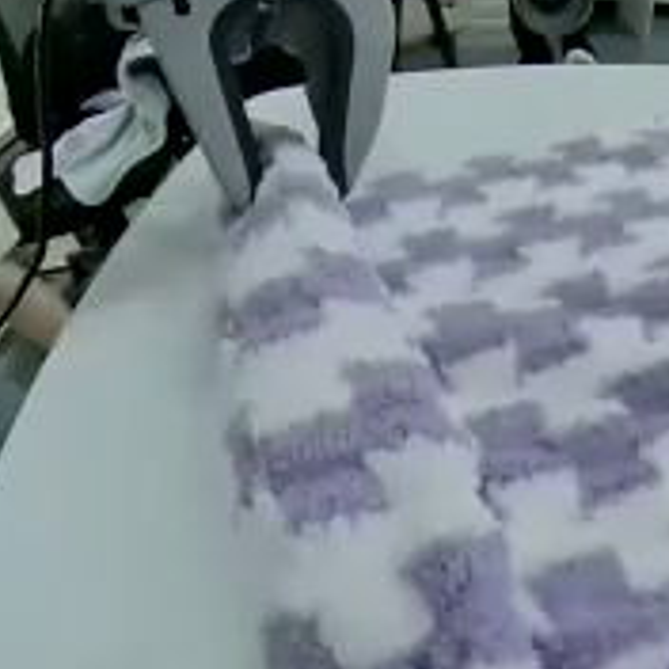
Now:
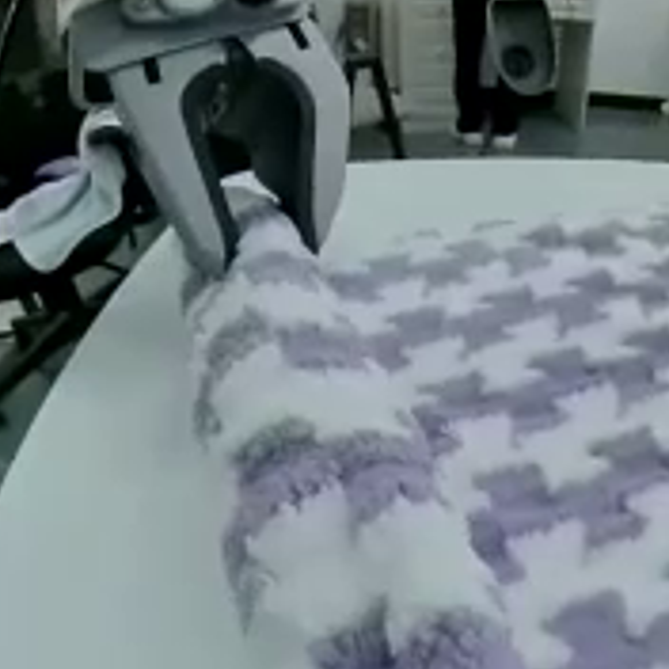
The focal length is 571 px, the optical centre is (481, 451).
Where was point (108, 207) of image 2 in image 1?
[153, 137]
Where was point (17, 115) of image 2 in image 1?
[61, 50]
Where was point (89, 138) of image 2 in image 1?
[128, 69]
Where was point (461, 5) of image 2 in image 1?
out of view
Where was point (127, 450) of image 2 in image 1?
[126, 389]
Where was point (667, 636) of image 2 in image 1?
out of view
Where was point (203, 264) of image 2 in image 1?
moved
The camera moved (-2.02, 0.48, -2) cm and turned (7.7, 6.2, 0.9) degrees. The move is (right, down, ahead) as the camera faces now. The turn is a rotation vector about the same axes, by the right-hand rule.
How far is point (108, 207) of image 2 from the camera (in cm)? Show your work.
In image 1: (153, 137)
Lens distortion: too large to triangulate
Estimated depth ≈ 107.5 cm
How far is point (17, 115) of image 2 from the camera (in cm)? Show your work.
In image 1: (61, 50)
Lens distortion: too large to triangulate
Estimated depth ≈ 114.1 cm
